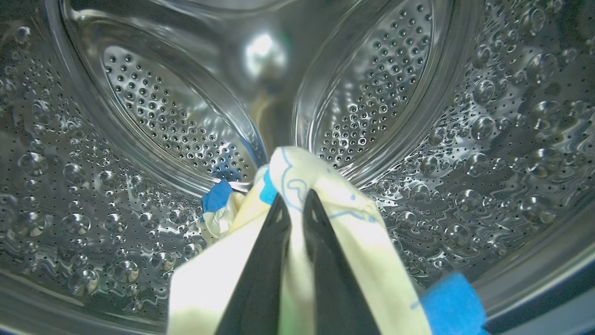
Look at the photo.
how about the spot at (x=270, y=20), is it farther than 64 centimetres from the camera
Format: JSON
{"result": false}
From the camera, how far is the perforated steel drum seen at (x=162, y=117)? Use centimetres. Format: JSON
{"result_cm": 32.2}
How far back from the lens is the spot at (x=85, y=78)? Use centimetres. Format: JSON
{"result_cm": 27.2}
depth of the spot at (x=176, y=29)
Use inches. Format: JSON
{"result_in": 10.3}
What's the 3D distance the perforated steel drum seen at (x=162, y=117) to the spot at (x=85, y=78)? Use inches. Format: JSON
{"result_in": 3.8}
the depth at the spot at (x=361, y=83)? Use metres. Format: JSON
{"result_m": 0.307}
